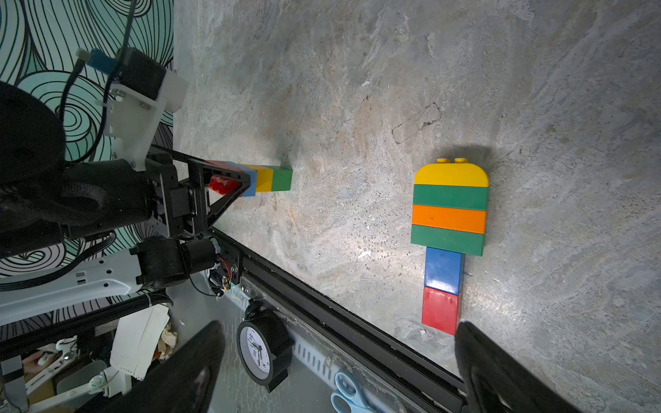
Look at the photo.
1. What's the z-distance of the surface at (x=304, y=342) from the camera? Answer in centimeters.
38.5 cm
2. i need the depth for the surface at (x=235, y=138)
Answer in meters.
0.459 m
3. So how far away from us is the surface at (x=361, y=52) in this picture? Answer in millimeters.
291 mm
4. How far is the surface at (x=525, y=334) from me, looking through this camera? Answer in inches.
8.5 in
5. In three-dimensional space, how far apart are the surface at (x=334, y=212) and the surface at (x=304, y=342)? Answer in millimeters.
215 mm
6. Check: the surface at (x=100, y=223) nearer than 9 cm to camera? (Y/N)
N
